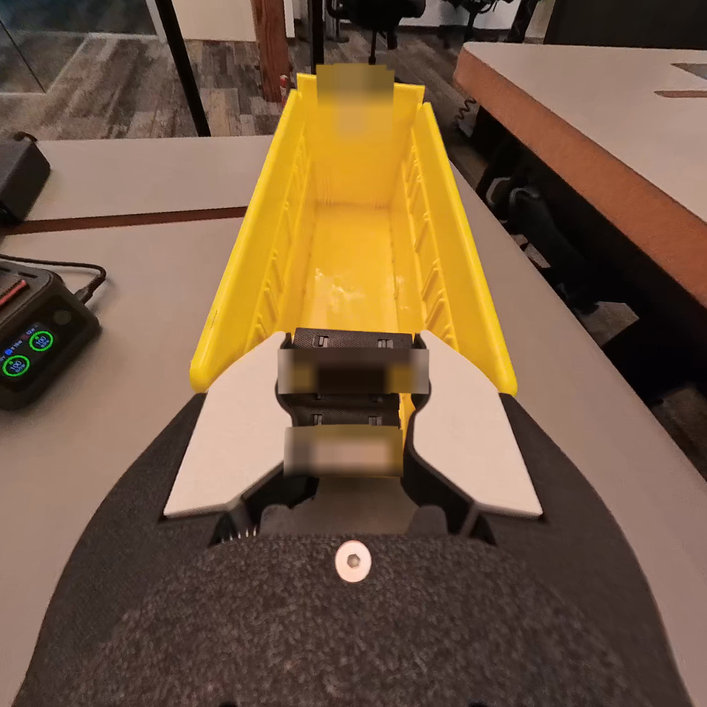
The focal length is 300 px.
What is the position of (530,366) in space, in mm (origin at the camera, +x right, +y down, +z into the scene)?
(136, 10, 228)

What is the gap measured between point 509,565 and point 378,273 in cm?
24.3

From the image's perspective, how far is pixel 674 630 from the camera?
150 mm

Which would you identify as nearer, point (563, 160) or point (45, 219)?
point (563, 160)

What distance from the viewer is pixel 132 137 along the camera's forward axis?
166.6 centimetres

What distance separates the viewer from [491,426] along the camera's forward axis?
0.262 ft

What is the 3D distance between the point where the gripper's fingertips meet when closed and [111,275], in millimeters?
232

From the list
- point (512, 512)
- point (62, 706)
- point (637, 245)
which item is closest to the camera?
point (62, 706)

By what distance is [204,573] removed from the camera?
0.048 meters

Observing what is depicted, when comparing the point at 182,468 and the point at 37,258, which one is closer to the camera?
the point at 182,468

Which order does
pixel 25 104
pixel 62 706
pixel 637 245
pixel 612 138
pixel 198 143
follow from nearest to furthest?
pixel 62 706 → pixel 637 245 → pixel 612 138 → pixel 198 143 → pixel 25 104

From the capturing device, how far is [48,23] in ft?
8.347

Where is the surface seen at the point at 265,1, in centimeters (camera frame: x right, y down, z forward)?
(-49.3, -197.7, 166.6)

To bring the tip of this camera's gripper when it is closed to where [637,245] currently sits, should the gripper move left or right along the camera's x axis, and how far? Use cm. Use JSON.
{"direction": "right", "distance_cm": 20.5}

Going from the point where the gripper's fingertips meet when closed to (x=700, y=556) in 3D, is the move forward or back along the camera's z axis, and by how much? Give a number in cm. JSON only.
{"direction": "forward", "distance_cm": 2.4}

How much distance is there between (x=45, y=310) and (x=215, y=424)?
0.179 meters

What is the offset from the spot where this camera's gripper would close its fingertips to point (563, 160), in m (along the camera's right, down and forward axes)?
(0.180, -0.157, 0.110)

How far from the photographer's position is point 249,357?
0.107 metres

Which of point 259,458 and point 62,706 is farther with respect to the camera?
point 259,458

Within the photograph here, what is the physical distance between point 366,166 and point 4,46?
3.807 metres

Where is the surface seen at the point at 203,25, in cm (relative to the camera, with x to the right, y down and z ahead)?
(-130.7, -286.1, 259.1)

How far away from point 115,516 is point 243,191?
346 mm

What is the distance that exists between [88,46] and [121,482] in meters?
3.938

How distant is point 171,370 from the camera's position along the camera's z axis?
20.6 centimetres

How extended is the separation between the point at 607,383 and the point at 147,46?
3900mm

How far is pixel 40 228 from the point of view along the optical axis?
270mm

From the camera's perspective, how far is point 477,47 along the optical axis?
13.93 inches
